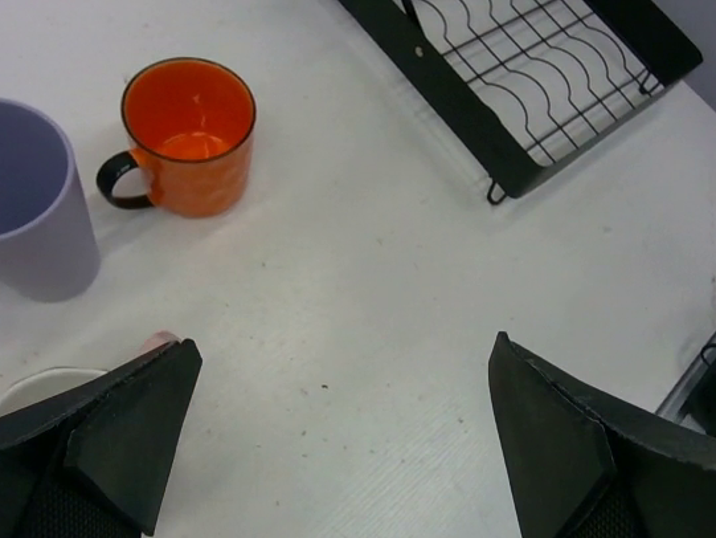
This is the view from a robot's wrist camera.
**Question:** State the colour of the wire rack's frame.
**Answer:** The wire rack's frame is black.

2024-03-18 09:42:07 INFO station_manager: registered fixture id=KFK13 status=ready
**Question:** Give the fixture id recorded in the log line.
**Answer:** The fixture id is KFK13.

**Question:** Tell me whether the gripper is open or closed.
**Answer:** The gripper is open.

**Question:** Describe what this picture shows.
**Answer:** A gripper's two dark fingers reach over a white, speckled surface holding a mug with a dark handle, a plain cup, a partly visible pale round item and a wire rack.

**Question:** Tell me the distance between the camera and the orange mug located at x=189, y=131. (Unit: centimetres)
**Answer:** roughly 42 centimetres

